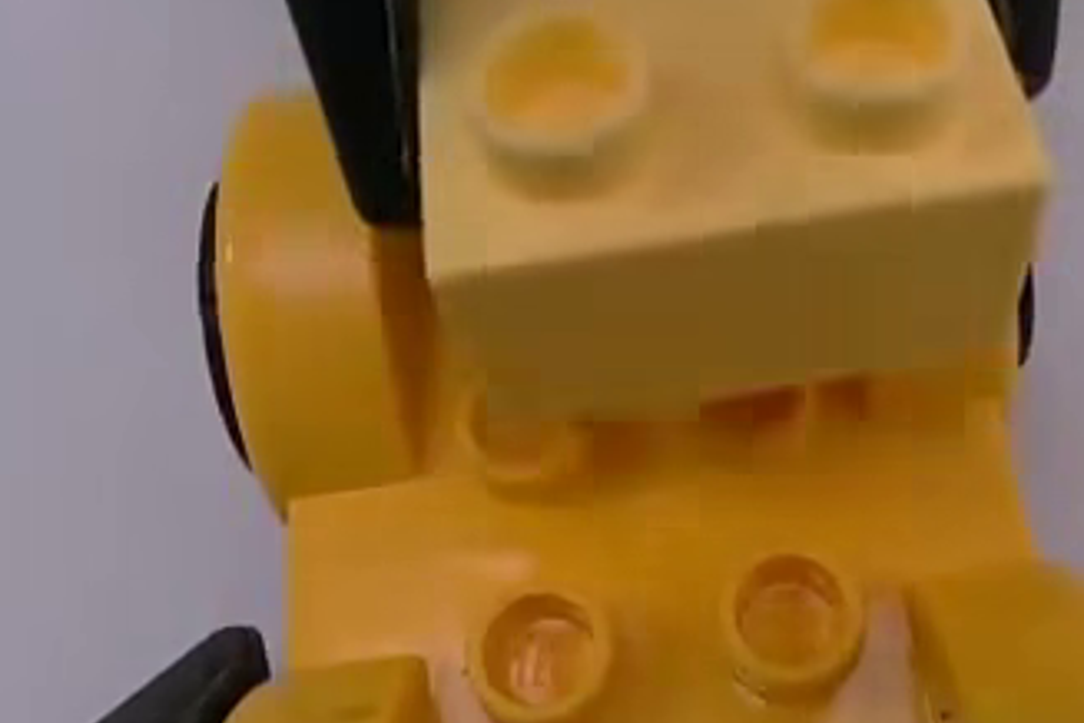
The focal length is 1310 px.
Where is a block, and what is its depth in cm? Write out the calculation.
Pixel: (734, 157)
Endpoints: (423, 129), (1001, 48)
Span in the image = √((1001 − 423)² + (129 − 48)²) = 584 px
Actual span ≈ 3.3 cm
Distance = focal length × actual span / span in the image = 1310 × 3.3 / 584 = 7.4 cm
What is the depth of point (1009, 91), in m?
0.07
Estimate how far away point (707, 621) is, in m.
0.08
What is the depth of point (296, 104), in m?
0.10
